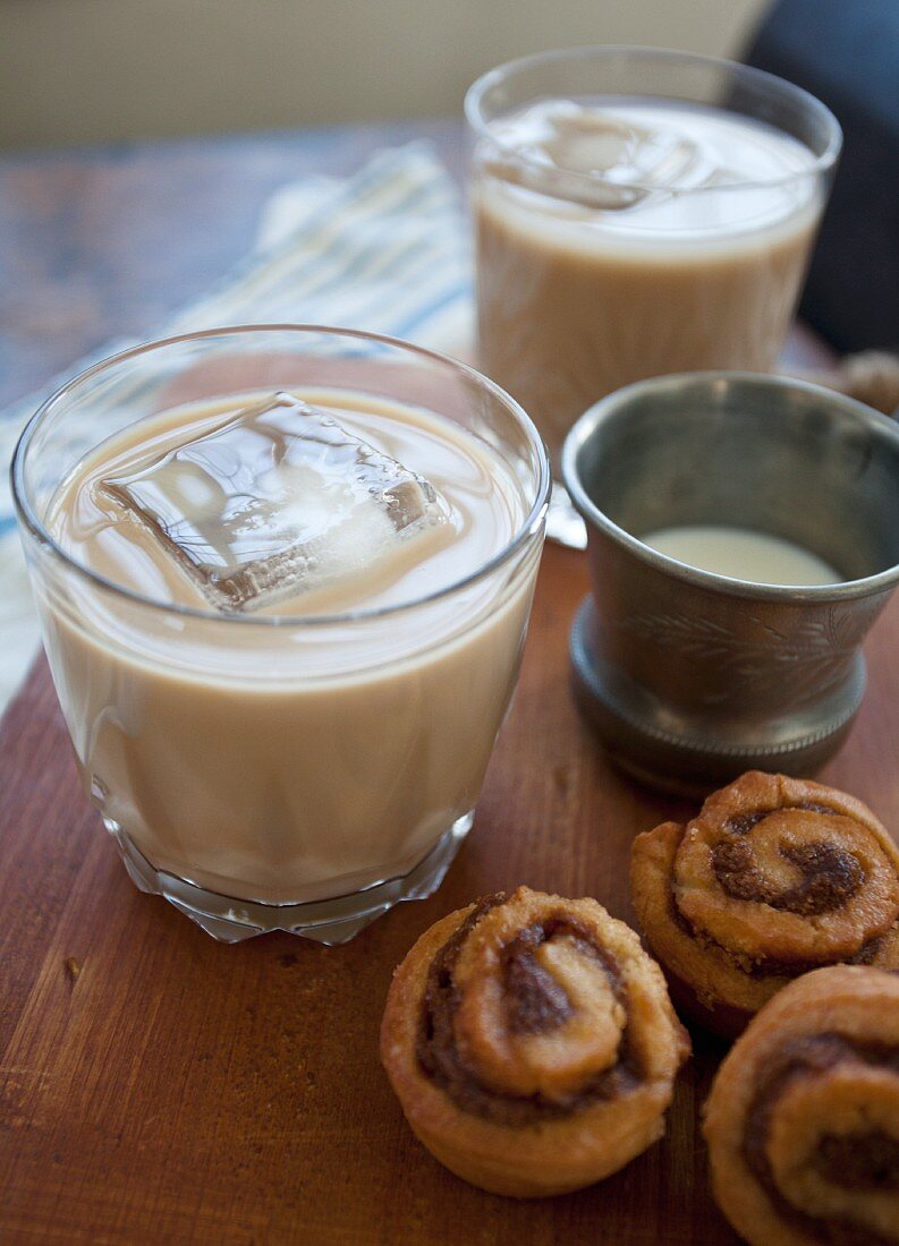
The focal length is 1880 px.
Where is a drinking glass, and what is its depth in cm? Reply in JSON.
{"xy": [297, 694], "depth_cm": 28.0}
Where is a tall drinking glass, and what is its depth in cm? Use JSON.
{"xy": [637, 223], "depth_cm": 40.7}
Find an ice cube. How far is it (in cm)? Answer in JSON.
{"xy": [277, 503], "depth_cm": 30.5}
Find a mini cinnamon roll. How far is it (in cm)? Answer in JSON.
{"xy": [533, 1044], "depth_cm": 27.4}
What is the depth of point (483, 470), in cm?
32.9
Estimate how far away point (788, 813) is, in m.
0.32
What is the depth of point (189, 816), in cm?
30.5
